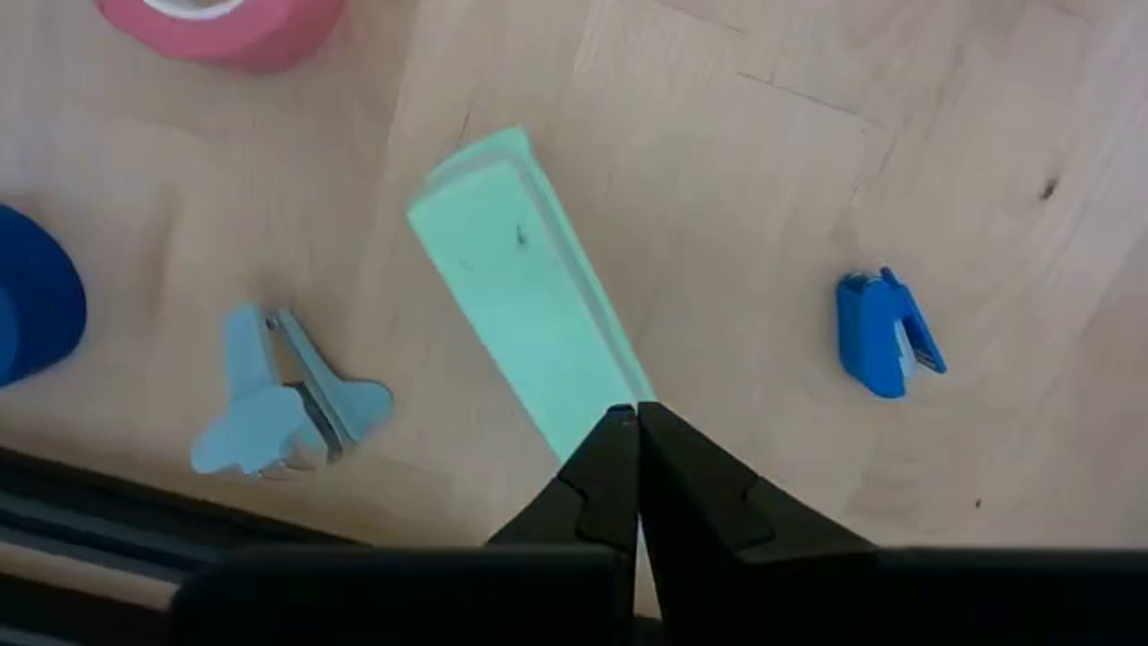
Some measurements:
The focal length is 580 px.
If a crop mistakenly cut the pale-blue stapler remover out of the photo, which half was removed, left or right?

Left.

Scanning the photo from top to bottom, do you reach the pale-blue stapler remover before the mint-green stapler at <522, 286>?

No.

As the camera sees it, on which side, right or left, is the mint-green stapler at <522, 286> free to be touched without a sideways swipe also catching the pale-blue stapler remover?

Right.

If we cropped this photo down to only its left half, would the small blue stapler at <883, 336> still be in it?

No.

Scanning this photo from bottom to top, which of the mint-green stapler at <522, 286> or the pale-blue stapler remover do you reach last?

The mint-green stapler.

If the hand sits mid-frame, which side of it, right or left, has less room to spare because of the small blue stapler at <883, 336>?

Right.

